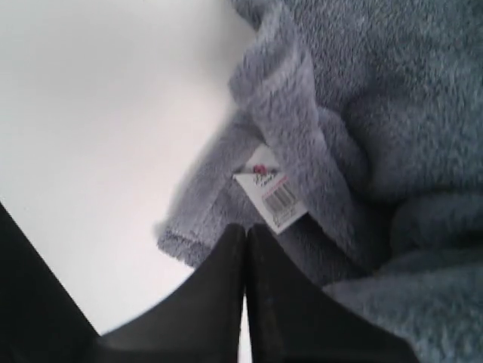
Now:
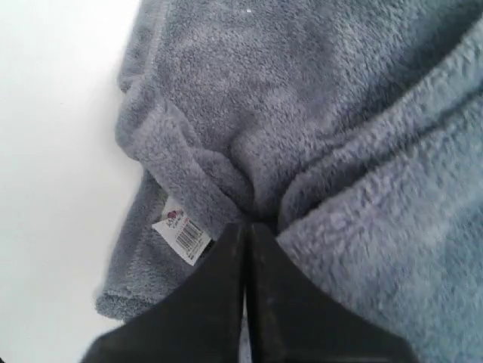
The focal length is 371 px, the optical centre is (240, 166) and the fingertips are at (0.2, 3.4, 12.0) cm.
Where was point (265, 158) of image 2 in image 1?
[424, 152]
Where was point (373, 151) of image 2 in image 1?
out of view
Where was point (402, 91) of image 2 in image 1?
out of view
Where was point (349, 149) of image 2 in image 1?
out of view
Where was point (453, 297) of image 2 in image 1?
out of view
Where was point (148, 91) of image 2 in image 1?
[288, 31]
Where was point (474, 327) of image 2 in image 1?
out of view
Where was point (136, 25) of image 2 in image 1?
out of view
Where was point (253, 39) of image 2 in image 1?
out of view
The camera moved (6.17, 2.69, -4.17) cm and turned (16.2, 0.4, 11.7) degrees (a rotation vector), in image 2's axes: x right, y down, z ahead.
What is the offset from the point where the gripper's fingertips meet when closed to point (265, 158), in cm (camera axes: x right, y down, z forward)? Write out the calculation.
Same point in image 1: (424, 152)
Lens distortion: small
Without the rotation = (424, 152) rotated by (-16.2, -0.4, -11.7) degrees = (428, 220)
Parallax in x = 428 - 265 = 163 px
Pixels from centre = 428 - 240 = 188 px
Depth = (focal length * move right - pixels from centre * move ahead) / parallax = (371 * 6.17 - 188 * (-4.17)) / 163 = (2289.07 - (-783.96)) / 163 = 3073.03 / 163 = 18.9 cm
Right of the camera = (x - centre x) * depth / focal length = (265 - 240) * 18.9 / 371 = 1.3 cm
Down from the camera = (y - centre y) * depth / focal length = (158 - 166) * 18.9 / 371 = -0.4 cm
From the fingertips = (right, down, depth) - fingertips = (1.3, -0.4, 18.9) - (0.2, 3.4, 12.0) = (1.1, -3.8, 6.9) cm
Between the fingers? no
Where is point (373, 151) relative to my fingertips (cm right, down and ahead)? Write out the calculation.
Same point in image 1: out of view, so can't triangulate
Depth: about 13.5 cm
Right of the camera = (x - centre x) * depth / focal length = (373 - 240) * 13.5 / 371 = 4.8 cm
Down from the camera = (y - centre y) * depth / focal length = (151 - 166) * 13.5 / 371 = -0.5 cm
From the fingertips = (right, down, depth) - fingertips = (4.8, -0.5, 13.5) - (0.2, 3.4, 12.0) = (4.6, -3.9, 1.5) cm
Between the fingers? no
